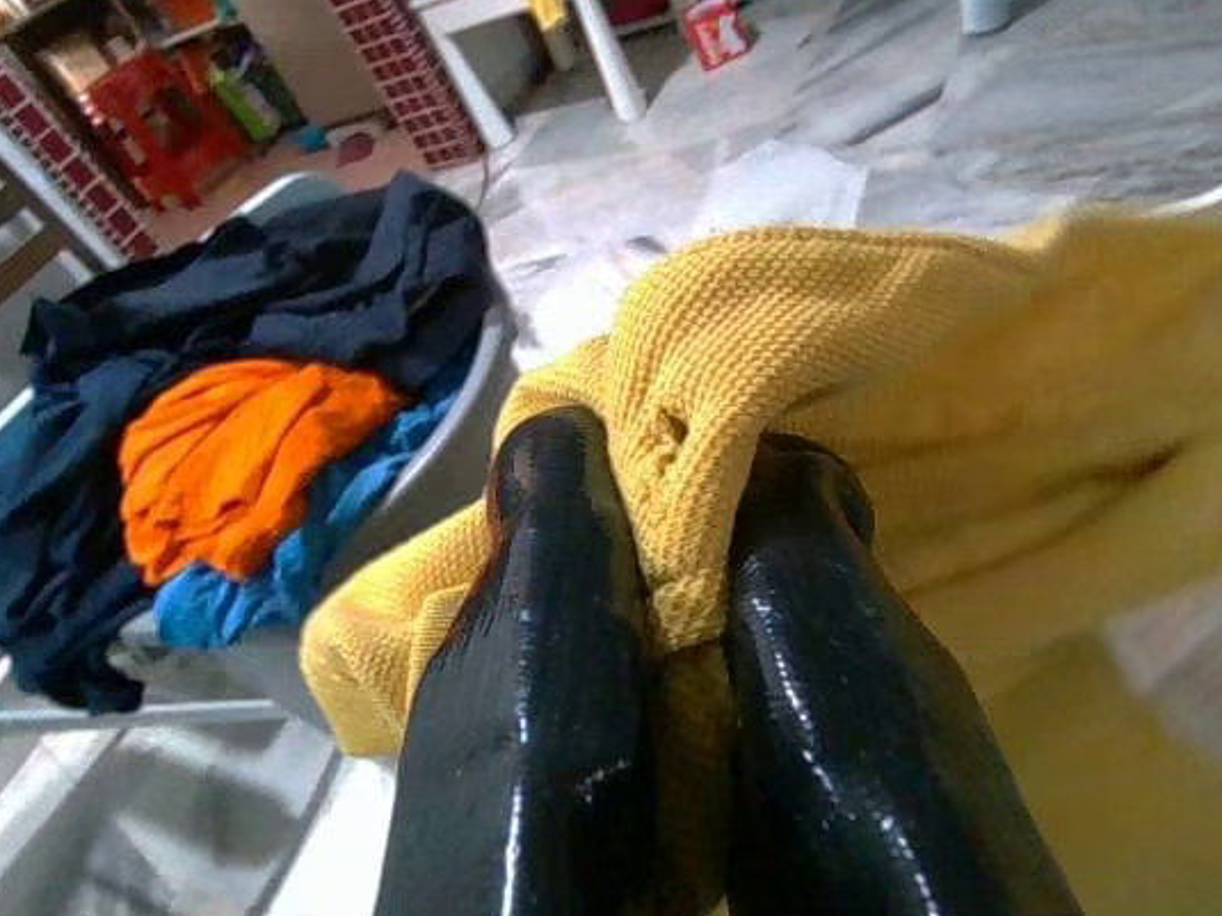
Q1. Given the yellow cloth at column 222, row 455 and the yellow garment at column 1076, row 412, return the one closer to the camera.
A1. The yellow garment

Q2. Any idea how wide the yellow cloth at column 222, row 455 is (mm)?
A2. Approx. 156 mm

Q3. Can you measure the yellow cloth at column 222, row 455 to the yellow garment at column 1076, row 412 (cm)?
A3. Approx. 53.3 cm

